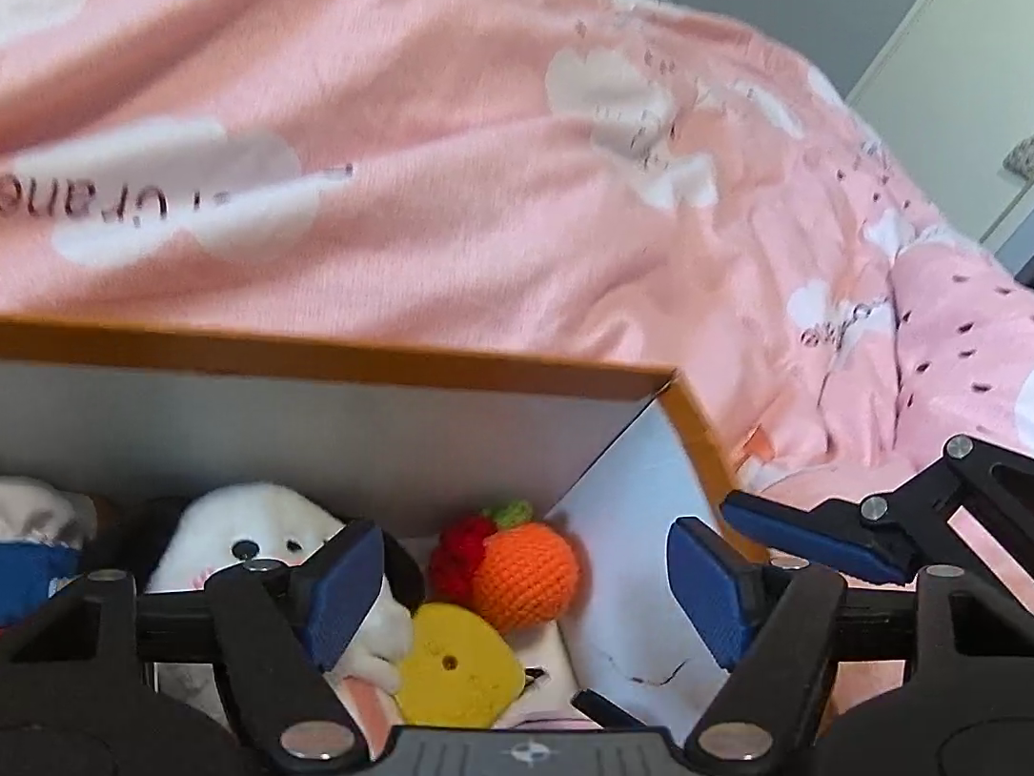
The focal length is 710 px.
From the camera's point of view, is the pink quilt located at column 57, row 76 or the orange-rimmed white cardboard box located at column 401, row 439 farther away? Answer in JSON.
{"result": "pink quilt"}
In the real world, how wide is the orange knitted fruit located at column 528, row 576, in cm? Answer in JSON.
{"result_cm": 4.1}
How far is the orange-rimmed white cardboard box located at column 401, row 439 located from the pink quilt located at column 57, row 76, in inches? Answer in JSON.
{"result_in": 9.3}
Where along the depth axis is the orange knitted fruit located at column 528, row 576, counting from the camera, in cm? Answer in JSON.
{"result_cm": 25.2}
